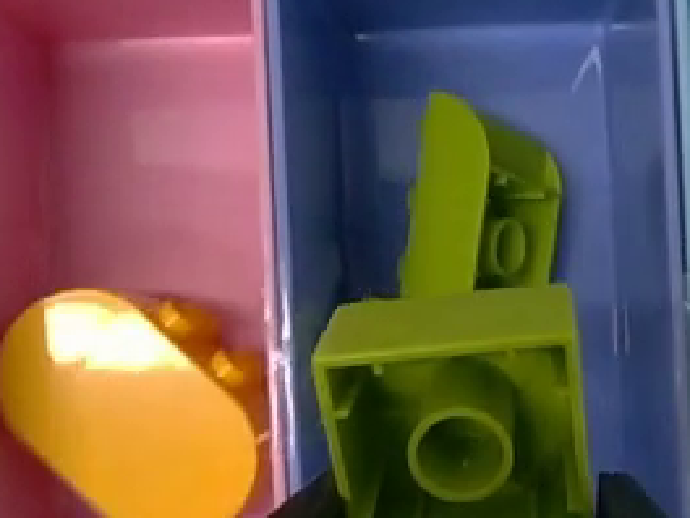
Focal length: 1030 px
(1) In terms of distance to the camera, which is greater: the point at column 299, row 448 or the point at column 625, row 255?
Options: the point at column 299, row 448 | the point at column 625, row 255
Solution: the point at column 625, row 255
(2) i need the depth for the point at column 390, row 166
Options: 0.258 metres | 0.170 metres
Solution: 0.258 metres
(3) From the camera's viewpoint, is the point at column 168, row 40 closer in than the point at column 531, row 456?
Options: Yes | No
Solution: No
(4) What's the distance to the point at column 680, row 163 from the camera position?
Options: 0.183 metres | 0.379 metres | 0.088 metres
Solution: 0.183 metres
